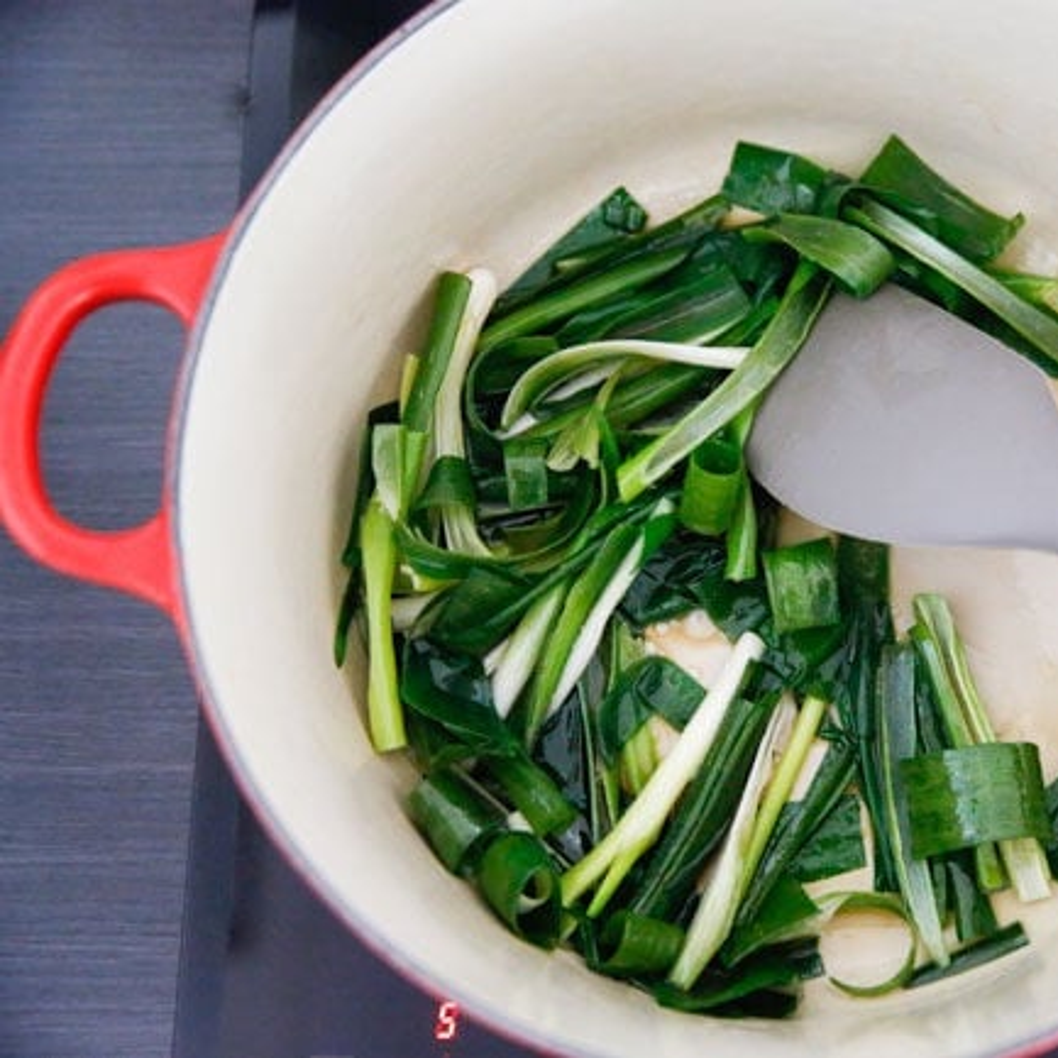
- how far away is the surface at (1054, 453) from the camera in this shot
No need to be exact.
- Depth: 482 mm.
- what is distance of the chopped green onion piece at (895, 797) to the camera
No need to be exact.
- 509 mm.
- Estimate the distance that separates the gray silicone spatula head at (924, 433) and the chopped green onion piece at (895, 797). No need to be exact.
- Estimated: 82 mm.
- I'd like the distance from the camera to the gray silicone spatula head. No need to be exact.
- Close to 500 mm.
